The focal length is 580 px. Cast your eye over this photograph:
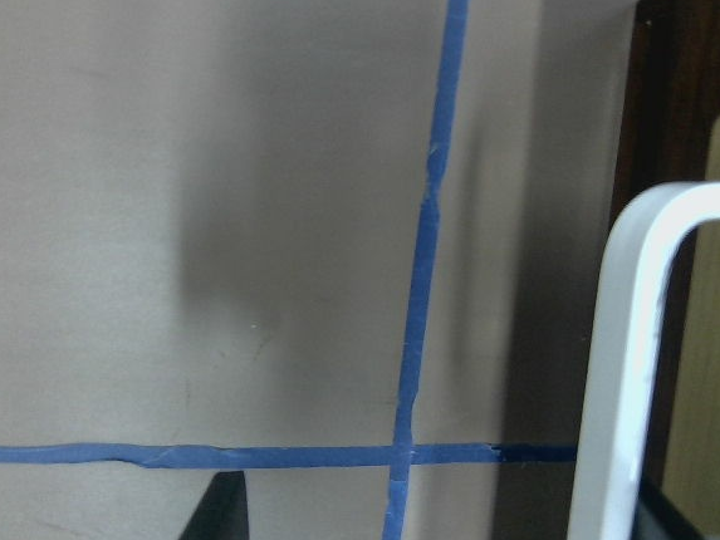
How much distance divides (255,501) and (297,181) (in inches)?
5.91

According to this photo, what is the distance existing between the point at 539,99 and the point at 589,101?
2.7 cm

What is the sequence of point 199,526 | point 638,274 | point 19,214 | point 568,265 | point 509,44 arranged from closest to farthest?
point 199,526 < point 638,274 < point 19,214 < point 509,44 < point 568,265

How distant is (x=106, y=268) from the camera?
0.804 ft

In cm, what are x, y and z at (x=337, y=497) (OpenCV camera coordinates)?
(-1.1, 11.1, 28.3)

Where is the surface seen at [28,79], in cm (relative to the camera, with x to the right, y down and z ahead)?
(-12.9, -7.4, 22.9)

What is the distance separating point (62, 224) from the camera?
0.784ft

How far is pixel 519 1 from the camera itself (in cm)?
26.9

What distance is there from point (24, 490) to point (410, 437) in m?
0.172

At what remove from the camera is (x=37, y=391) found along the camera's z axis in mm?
246

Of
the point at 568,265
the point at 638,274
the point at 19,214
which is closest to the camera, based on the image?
the point at 638,274

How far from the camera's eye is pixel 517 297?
0.949 feet

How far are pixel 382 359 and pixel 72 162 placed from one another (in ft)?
0.519

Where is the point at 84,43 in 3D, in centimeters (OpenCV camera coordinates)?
(-10.8, -8.9, 23.2)

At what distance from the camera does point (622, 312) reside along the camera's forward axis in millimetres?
151

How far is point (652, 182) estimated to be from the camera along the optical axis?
26.2cm

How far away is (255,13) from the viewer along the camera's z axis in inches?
9.60

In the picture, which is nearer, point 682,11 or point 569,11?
point 682,11

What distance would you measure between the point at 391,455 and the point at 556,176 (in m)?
0.159

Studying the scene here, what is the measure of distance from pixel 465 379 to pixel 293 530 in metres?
0.110

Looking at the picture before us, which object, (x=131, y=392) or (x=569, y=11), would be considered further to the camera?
(x=569, y=11)

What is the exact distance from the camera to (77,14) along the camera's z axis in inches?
9.04
